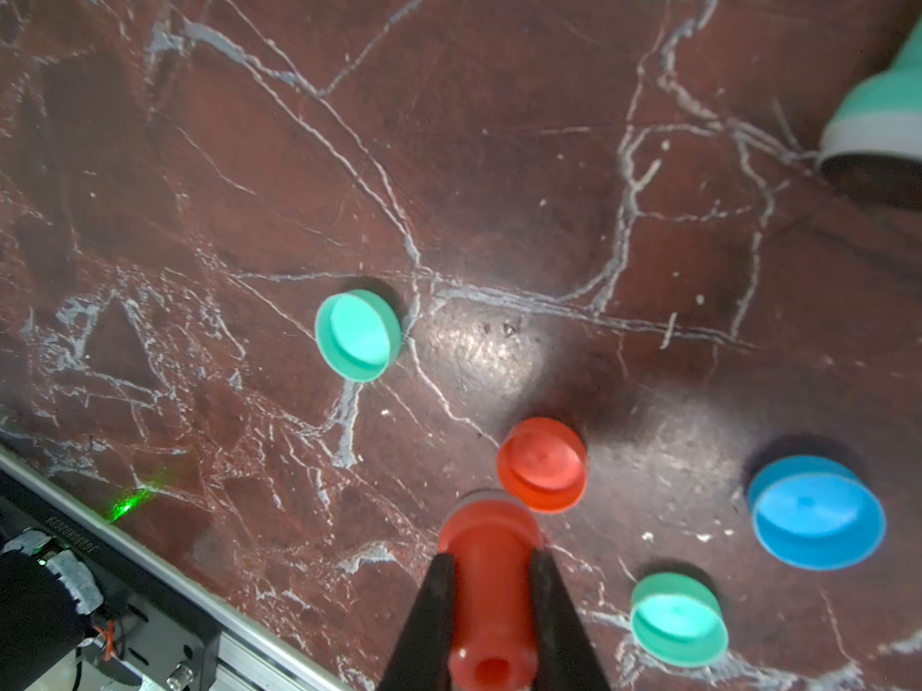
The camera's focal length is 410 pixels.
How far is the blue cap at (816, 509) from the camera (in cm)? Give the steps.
Actual span ≈ 2.8 cm
Opposite edges: (804, 456), (830, 569)
Apparent span = √((830 − 804)² + (569 − 456)²) = 116 px
Depth = focal length × actual span / apparent span = 410 × 2.8 / 116 = 9.9 cm
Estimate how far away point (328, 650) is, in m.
0.197
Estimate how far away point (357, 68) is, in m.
0.107
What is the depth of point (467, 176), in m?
0.107
